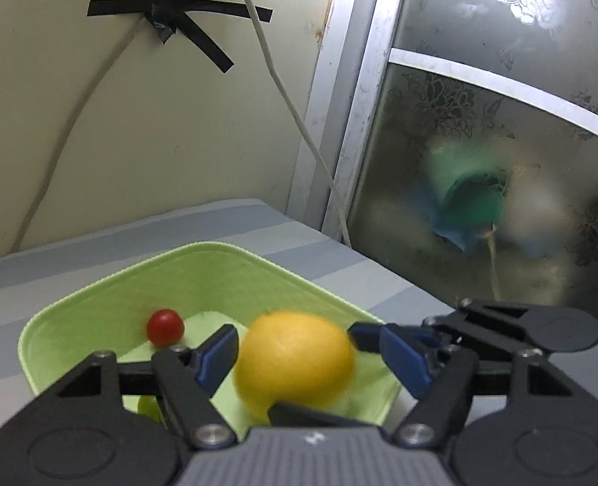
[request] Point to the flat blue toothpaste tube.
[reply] This photo doesn't show any flat blue toothpaste tube.
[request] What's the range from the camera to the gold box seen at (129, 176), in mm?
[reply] I can't tell, because I don't see any gold box.
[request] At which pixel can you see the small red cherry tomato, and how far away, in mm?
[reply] (165, 326), 207 mm
